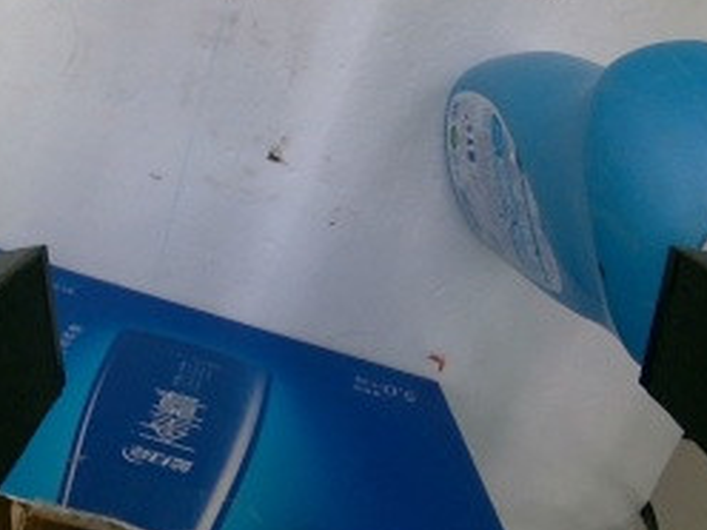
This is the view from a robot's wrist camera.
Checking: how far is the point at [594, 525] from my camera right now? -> approx. 37 cm
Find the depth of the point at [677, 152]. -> approx. 14 cm
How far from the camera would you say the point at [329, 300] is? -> approx. 32 cm
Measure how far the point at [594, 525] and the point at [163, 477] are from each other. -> approx. 29 cm
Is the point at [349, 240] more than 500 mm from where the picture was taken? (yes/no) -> no
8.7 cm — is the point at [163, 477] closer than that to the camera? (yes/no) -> no
